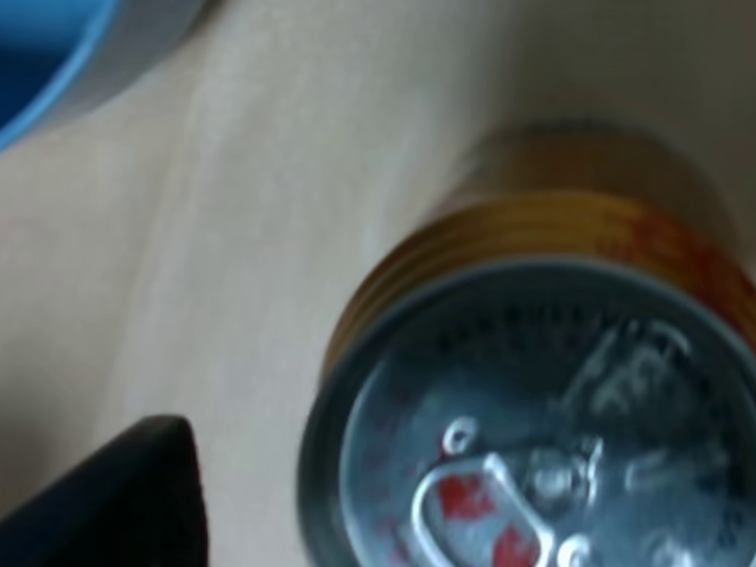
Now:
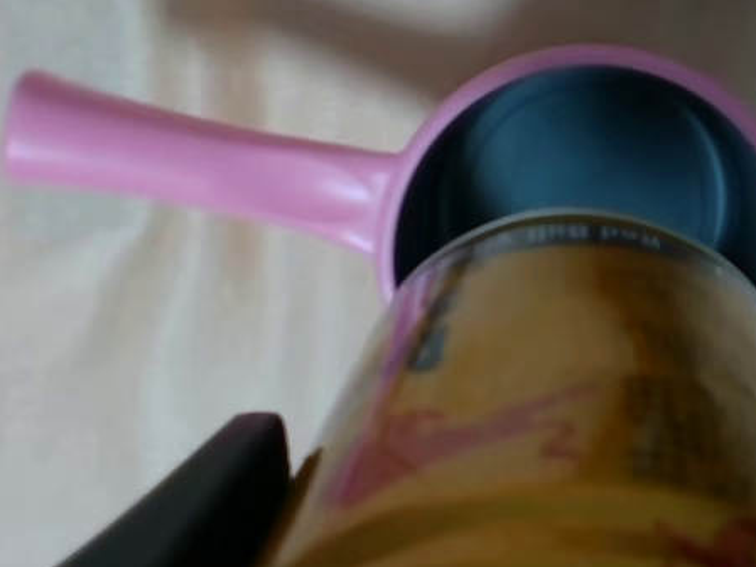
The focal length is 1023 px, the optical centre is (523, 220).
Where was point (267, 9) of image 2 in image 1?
out of view
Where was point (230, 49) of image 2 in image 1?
out of view
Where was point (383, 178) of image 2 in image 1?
out of view
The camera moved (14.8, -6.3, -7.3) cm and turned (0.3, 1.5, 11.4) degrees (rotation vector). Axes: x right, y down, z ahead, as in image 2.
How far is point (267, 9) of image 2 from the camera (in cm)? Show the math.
Same point in image 1: out of view, so can't triangulate
Estimated depth ≈ 25.2 cm
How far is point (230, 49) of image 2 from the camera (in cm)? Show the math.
Same point in image 1: out of view, so can't triangulate
Estimated depth ≈ 25.5 cm
